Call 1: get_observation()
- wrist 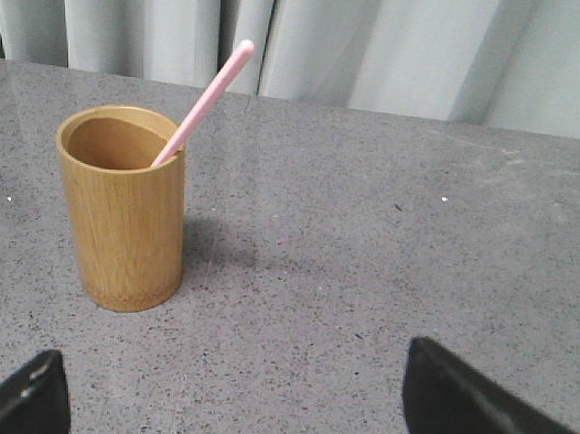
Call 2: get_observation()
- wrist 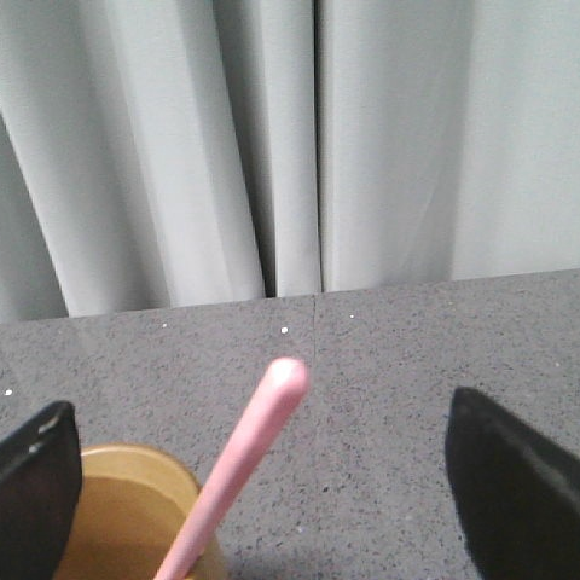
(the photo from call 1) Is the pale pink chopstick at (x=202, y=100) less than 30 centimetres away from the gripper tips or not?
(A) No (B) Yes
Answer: B
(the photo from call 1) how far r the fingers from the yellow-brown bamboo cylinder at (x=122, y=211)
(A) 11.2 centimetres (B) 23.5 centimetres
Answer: B
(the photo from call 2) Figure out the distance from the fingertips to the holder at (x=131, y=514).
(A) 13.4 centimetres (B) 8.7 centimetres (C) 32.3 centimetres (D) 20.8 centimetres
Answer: A
